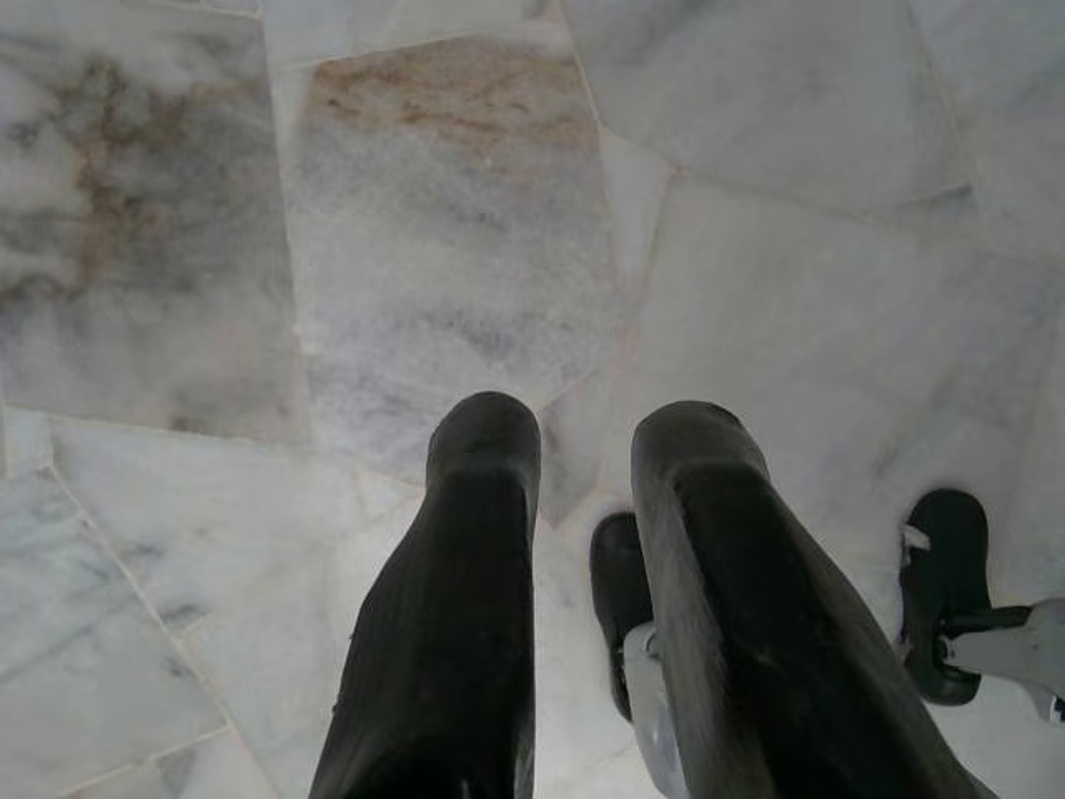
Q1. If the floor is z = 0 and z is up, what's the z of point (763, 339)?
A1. 0.0 centimetres

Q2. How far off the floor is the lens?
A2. 63.4 centimetres

